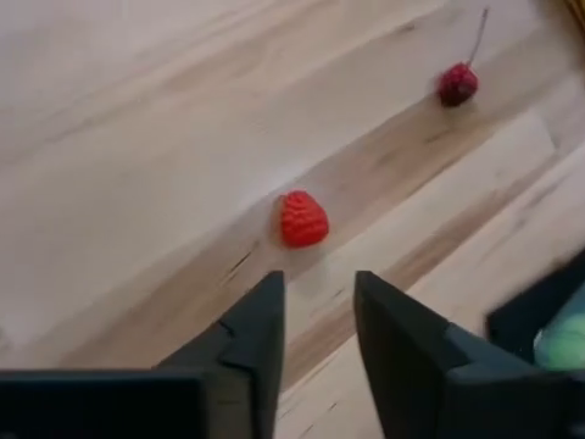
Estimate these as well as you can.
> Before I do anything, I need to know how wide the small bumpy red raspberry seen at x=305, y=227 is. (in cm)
Roughly 2.2 cm.
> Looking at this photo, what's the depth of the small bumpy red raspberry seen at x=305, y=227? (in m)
Somewhere near 0.188 m.
